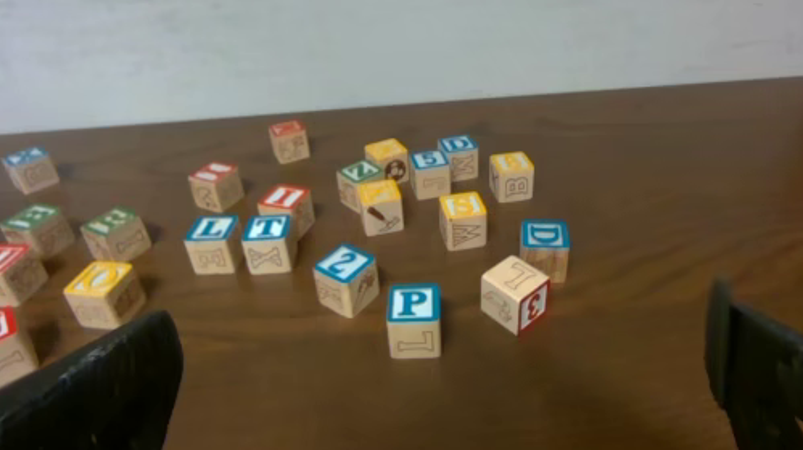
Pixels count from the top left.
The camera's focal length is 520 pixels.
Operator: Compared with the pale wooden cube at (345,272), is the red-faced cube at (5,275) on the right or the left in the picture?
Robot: left
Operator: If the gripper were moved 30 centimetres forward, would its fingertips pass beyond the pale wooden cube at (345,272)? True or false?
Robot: true
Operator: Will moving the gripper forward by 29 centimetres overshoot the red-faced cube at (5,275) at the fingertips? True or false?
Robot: true
